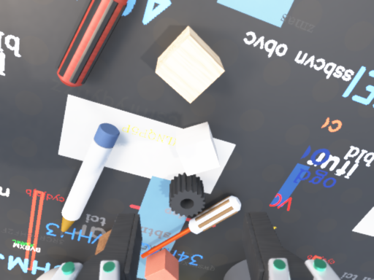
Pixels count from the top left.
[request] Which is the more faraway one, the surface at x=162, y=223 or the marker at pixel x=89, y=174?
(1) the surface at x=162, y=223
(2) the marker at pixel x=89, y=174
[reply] 1
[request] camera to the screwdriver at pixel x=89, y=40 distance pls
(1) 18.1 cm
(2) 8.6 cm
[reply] 1
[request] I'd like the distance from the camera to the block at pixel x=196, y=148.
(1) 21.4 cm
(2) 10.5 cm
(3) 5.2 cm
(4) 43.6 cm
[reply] 1
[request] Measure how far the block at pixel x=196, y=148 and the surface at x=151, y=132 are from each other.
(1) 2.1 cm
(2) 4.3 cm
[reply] 2
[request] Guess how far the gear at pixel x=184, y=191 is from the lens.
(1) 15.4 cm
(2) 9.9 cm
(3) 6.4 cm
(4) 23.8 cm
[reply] 4
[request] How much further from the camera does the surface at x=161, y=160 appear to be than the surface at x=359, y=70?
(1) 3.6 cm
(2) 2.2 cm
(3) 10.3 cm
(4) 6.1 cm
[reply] 1
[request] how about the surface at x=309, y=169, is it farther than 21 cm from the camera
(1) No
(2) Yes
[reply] 2
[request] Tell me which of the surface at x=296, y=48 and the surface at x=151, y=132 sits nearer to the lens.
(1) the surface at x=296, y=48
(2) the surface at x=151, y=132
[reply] 1
